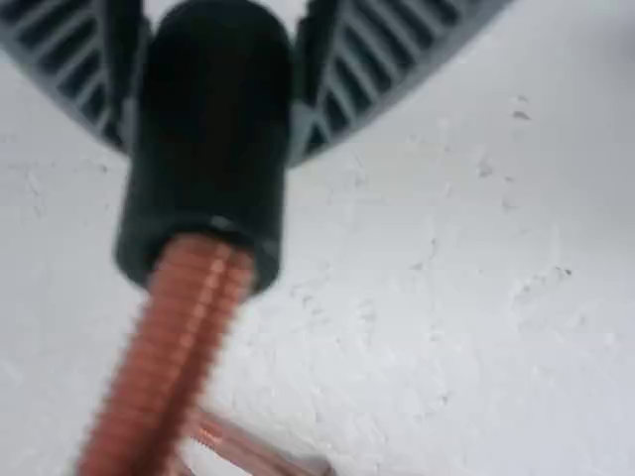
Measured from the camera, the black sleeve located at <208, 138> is 82 mm away.
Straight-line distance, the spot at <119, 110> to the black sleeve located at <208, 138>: 23 mm.
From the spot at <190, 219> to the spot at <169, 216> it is 4 mm.
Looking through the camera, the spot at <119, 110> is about 91 mm away.
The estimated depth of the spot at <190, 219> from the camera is 76 mm.
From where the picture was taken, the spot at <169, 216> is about 77 mm away.
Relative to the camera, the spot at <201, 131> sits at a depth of 83 mm.
